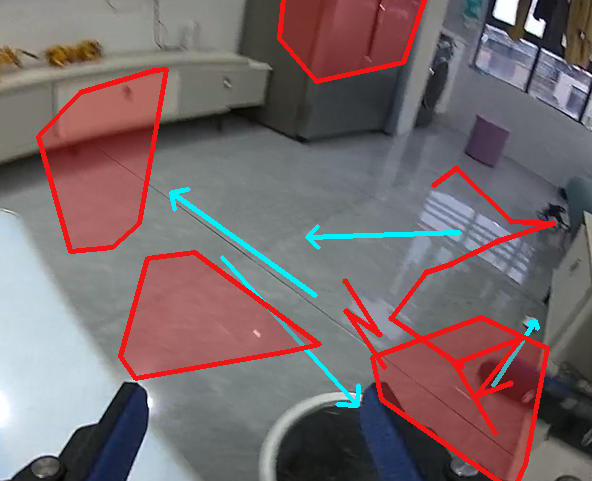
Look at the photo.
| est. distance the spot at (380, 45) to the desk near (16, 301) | 8.0 feet. |
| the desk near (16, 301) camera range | 0.9 feet. |
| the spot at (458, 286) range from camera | 4.4 feet. |
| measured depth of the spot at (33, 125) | 4.0 feet. |
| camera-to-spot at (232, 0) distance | 6.4 feet. |
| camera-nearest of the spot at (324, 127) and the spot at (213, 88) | The spot at (213, 88). |
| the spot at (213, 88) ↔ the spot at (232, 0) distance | 2.1 feet. |
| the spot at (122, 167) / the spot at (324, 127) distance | 3.9 feet. |
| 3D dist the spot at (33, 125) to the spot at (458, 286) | 5.6 feet. |
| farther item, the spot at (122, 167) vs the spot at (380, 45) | The spot at (380, 45). |
